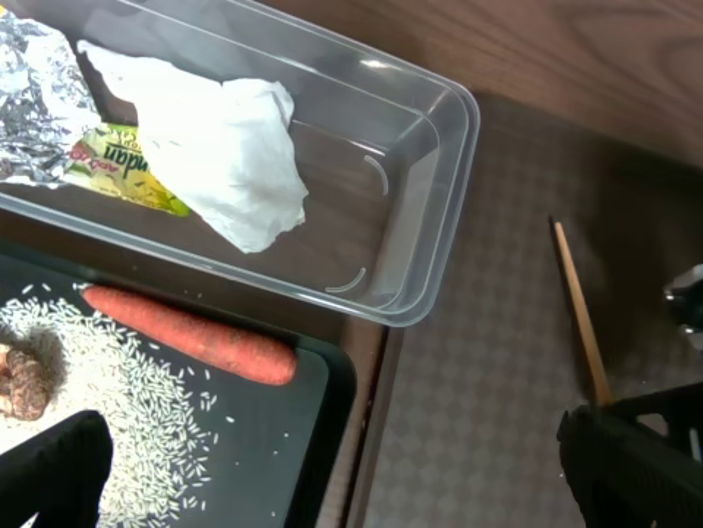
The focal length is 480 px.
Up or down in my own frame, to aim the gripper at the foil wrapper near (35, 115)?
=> up
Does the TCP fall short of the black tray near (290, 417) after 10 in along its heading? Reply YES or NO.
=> NO
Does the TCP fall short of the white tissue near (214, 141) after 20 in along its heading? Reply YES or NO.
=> NO
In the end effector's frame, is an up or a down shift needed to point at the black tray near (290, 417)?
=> down
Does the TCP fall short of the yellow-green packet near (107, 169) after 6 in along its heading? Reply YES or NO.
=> YES
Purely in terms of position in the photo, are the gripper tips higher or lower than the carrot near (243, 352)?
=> lower
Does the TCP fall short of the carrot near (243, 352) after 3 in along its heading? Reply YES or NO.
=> YES
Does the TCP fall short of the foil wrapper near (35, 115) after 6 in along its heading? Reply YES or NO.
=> YES
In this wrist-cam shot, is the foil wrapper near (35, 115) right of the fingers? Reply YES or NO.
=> NO
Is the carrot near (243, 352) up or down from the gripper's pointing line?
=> down
